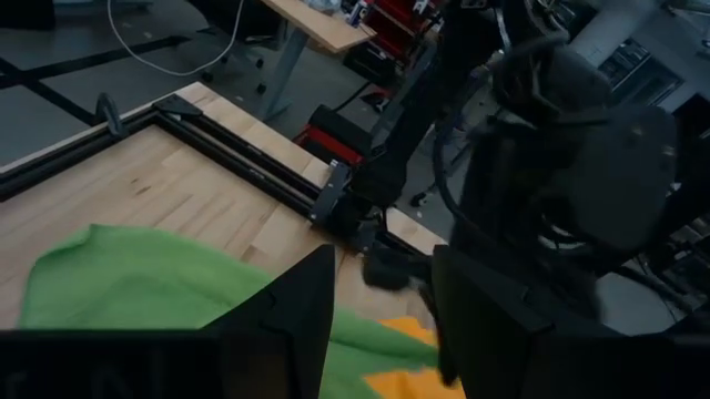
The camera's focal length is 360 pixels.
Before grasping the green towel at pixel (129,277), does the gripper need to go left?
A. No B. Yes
B. Yes
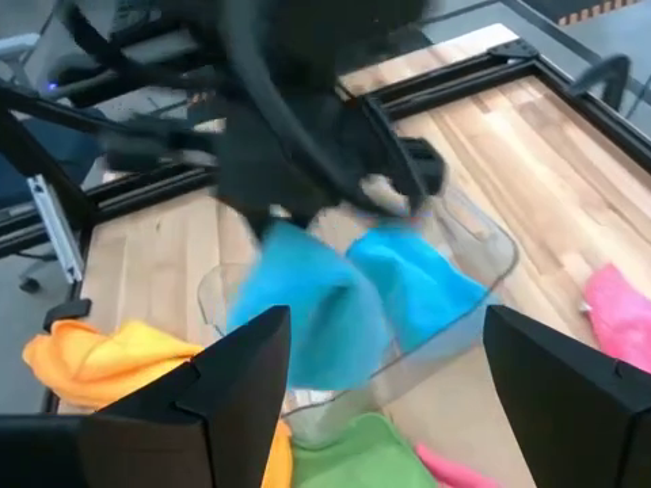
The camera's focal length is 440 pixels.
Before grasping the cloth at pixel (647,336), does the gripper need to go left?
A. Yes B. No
B. No
